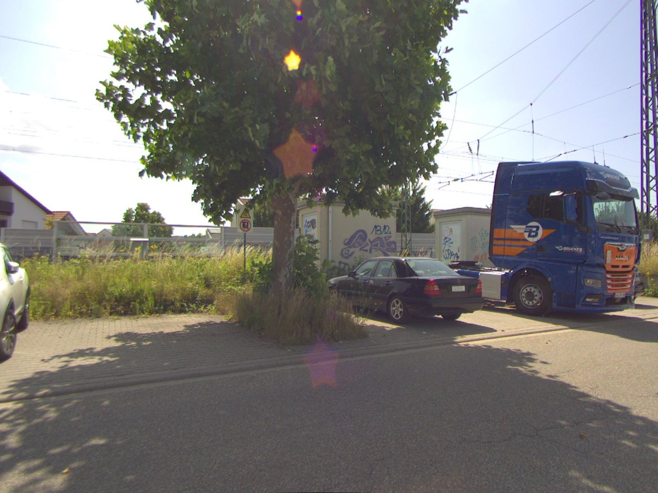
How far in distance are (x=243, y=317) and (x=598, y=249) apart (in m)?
7.96

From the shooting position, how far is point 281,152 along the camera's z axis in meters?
8.21

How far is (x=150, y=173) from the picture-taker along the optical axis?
7.68m

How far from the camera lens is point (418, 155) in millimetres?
7438

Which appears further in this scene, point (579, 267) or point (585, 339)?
point (579, 267)

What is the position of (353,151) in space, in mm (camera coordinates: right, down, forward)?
(392, -1501, 6651)

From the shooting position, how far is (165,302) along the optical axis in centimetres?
976

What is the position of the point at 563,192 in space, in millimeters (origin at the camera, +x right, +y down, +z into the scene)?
(5474, -1226, 9528)

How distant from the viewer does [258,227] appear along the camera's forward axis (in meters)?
29.8

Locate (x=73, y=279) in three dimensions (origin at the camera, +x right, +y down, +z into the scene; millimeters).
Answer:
(-5928, 750, 9325)

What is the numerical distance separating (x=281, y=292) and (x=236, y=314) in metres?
1.34

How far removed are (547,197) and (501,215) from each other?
45.2 inches

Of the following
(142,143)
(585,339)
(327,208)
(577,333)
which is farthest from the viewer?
(327,208)

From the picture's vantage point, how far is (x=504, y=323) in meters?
8.52

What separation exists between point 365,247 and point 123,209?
30.1 m

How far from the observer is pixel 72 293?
356 inches

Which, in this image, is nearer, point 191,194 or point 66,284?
point 191,194

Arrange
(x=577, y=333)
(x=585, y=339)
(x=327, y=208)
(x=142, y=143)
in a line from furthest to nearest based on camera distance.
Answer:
1. (x=327, y=208)
2. (x=142, y=143)
3. (x=577, y=333)
4. (x=585, y=339)

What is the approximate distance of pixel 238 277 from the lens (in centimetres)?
1136

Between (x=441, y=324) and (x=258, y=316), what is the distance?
11.8 ft

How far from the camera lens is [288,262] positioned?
793 cm

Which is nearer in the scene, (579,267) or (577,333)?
(577,333)

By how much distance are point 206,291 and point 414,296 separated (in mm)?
5386
